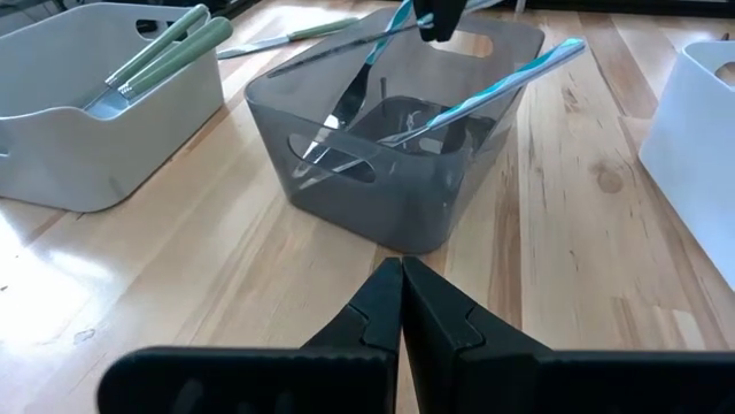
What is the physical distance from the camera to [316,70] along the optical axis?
25.9 cm

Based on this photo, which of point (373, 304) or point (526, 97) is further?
point (526, 97)

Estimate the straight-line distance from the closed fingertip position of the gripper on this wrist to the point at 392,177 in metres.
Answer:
0.086

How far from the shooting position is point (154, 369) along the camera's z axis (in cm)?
3.4

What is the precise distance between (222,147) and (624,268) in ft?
1.009

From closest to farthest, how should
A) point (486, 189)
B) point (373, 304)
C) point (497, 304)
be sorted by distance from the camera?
1. point (373, 304)
2. point (497, 304)
3. point (486, 189)

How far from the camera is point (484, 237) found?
0.240 m

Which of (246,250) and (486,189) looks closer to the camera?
(246,250)

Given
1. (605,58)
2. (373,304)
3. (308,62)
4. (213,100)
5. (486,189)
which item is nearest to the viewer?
(373,304)

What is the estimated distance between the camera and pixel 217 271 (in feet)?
0.740

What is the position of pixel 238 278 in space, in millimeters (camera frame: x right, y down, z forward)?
(-79, 41, 222)

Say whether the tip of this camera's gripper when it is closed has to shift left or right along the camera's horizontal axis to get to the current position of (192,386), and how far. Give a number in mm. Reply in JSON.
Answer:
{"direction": "left", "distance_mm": 27}

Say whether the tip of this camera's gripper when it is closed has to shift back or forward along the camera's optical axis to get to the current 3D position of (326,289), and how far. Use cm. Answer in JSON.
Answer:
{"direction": "forward", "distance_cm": 10.5}

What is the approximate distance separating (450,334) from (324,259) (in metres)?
0.173

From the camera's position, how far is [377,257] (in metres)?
0.231

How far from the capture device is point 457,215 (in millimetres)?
235

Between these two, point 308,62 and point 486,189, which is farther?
point 486,189

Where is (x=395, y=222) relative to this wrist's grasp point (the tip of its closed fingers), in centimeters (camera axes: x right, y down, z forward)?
(0.5, -1.2, 10.4)

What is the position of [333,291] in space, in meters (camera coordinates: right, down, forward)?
(-0.021, 0.047, 0.214)

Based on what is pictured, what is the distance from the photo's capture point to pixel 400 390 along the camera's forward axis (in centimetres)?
17.4

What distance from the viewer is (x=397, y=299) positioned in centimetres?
7.6

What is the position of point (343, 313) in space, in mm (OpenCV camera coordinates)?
(-5, 19, 70)

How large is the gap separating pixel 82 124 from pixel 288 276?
0.158 meters

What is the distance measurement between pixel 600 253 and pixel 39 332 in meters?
0.324

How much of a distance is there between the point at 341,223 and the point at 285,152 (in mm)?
60

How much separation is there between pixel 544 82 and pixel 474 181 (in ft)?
0.725

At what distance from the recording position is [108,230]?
0.827ft
